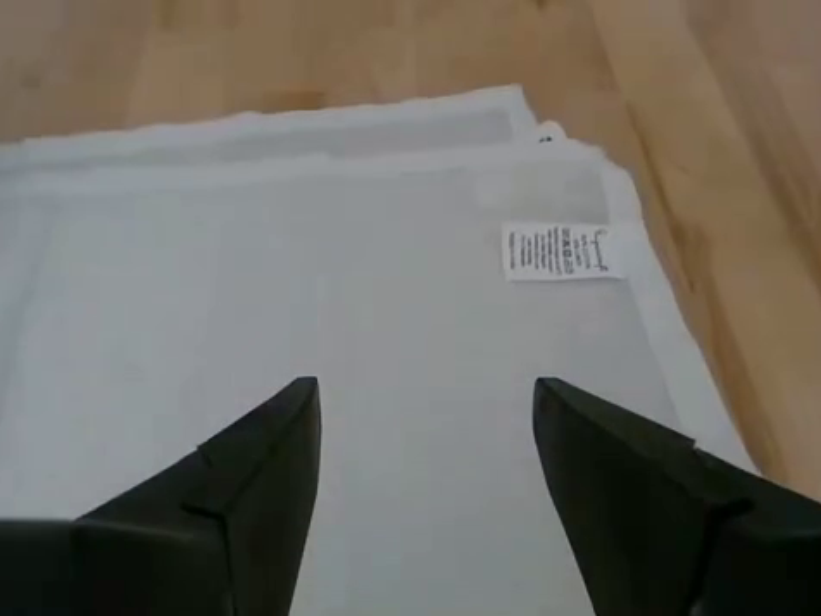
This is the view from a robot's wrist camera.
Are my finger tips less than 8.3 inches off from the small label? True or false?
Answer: True
